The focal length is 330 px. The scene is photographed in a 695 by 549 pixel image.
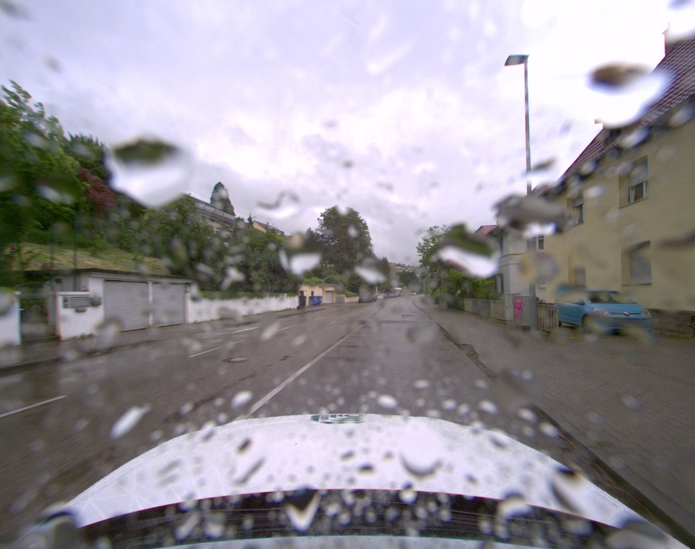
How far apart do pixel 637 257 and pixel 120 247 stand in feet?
125

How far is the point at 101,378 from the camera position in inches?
473

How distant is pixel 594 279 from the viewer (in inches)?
595

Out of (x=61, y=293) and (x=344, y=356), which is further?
(x=61, y=293)

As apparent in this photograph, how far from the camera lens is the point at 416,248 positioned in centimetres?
2999

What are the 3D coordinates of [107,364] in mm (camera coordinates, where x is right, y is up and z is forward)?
(-9424, -3484, 12272)

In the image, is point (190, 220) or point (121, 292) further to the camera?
point (190, 220)

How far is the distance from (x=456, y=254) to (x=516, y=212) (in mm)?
6100

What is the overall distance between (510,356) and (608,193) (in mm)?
10765

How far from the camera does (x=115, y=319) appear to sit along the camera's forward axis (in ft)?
42.9

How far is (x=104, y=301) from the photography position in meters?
12.6

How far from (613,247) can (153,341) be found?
18351mm

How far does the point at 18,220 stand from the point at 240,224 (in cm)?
3280

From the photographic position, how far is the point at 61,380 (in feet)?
34.9

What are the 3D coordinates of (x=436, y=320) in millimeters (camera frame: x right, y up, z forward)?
(4835, -2514, 18251)

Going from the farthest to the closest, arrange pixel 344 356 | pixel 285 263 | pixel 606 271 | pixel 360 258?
pixel 360 258 → pixel 285 263 → pixel 606 271 → pixel 344 356

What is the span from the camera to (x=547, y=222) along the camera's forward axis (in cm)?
1960

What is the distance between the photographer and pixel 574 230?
54.8 feet

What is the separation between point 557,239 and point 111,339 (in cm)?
2147

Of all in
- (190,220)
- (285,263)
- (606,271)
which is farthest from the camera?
(285,263)

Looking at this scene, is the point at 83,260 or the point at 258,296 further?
the point at 258,296

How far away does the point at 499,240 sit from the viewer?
2938 centimetres

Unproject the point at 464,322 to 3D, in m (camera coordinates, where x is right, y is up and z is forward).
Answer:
(5.58, -2.31, 16.02)
